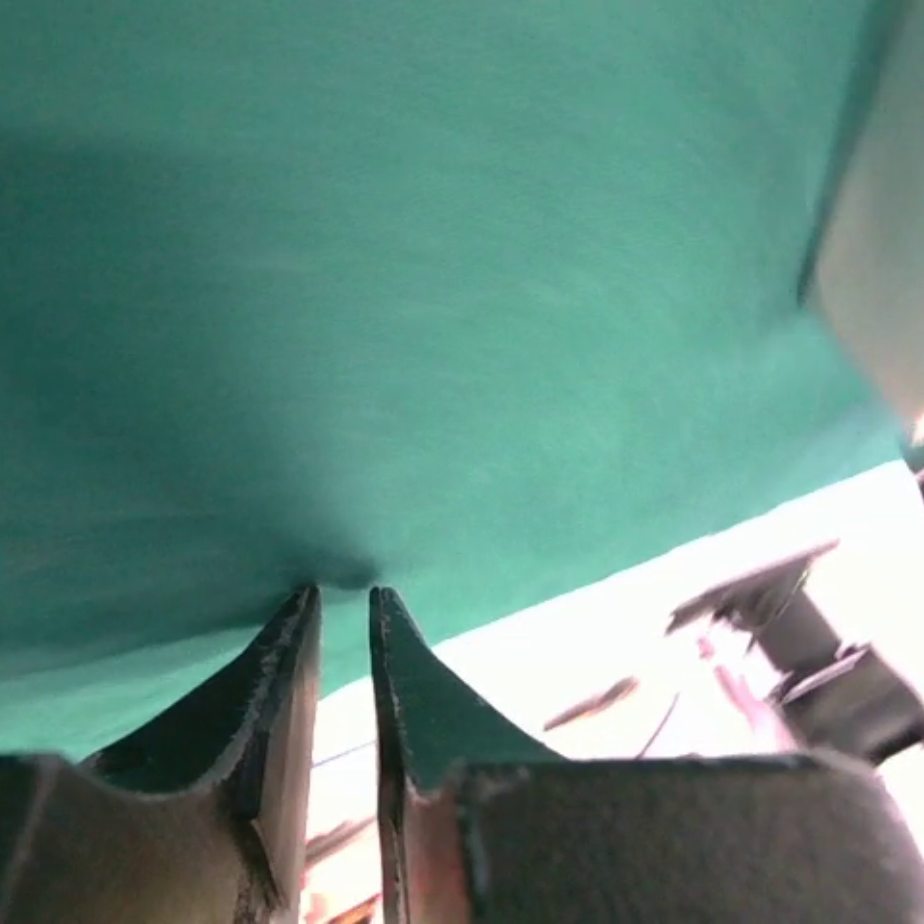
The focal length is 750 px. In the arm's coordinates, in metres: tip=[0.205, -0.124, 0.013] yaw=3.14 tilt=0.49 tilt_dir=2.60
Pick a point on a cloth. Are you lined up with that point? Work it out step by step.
Cloth: at (243, 289)
Where the gripper would land: (328, 551)
Error right in the image ~ -0.003 m
Error up in the image ~ 0.069 m
Image right, in the arm's axes = (cos(yaw), sin(yaw)) = (cos(3.14), sin(3.14)) = (-1.000, 0.002)
Image up, in the arm's axes = (-sin(yaw), cos(yaw)) = (-0.002, -1.000)
Move = error right * image right + error up * image up = -0.003 * (-1.000, 0.002) + 0.069 * (-0.002, -1.000) = (0.003, -0.069) m
New position = tip + move = (0.205, -0.124) + (0.003, -0.069) = (0.208, -0.193) m
Distance to move = sqrt(0.003**2 + (-0.069)**2) = 0.069 m
Lined up (within 0.02 m)? 0.069 >= 0.02, so no
